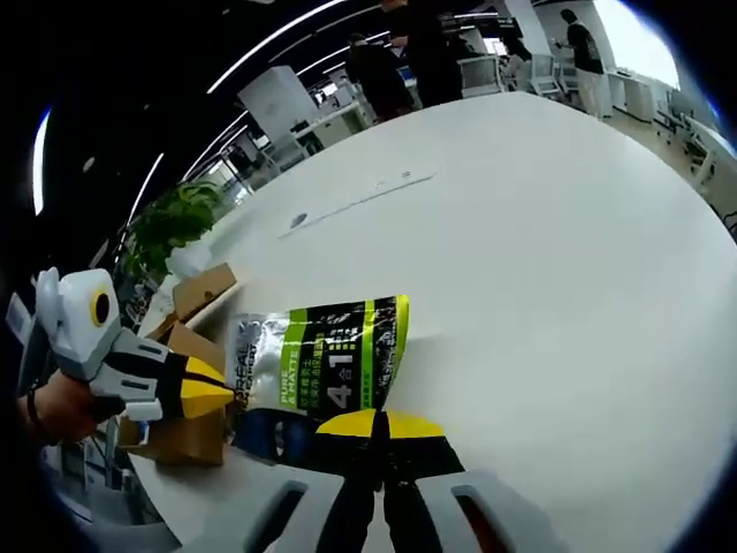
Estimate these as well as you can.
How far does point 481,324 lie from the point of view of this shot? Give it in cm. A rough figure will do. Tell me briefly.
16 cm from the camera.
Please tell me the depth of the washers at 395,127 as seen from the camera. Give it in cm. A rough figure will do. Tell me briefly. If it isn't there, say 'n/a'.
n/a
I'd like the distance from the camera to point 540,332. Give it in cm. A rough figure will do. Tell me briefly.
14 cm.
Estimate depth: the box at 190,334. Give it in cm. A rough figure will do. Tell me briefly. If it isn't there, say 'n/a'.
Maybe 22 cm.
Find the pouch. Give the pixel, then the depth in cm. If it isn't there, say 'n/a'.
323,363, 15 cm
